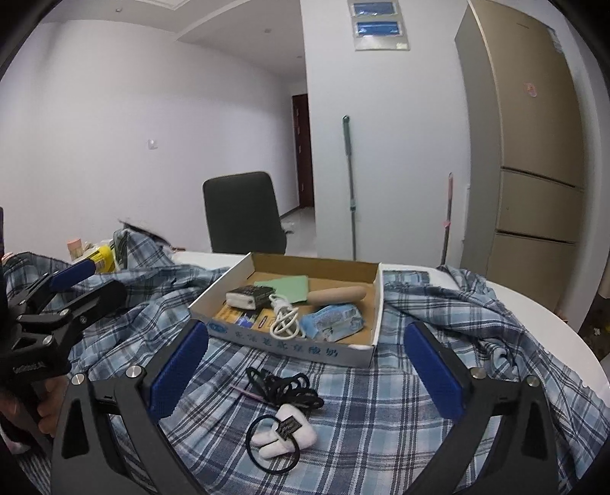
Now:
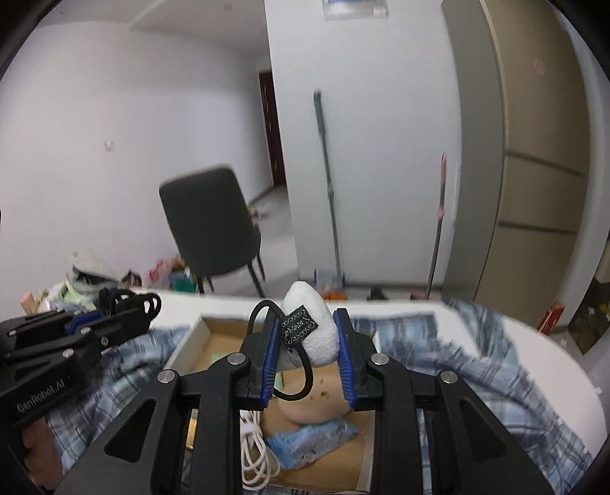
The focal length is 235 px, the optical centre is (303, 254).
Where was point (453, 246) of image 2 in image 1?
[461, 262]
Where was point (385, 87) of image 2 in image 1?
[404, 115]
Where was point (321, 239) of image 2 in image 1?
[341, 250]
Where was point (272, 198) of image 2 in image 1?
[297, 217]
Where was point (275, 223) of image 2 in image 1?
[299, 238]
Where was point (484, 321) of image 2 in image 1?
[467, 276]
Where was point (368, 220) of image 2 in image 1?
[384, 234]
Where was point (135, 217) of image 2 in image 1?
[169, 214]
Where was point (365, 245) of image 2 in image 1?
[381, 258]
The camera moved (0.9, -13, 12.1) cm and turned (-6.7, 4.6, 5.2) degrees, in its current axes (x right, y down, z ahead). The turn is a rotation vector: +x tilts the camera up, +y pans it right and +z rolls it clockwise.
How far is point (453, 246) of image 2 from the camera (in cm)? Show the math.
Match in image 1: (461, 262)
Lens distortion: too large to triangulate
Depth by eye: about 114.1 cm
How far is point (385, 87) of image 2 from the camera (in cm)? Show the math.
Match in image 1: (404, 115)
Lens distortion: too large to triangulate
Depth by eye: about 87.1 cm
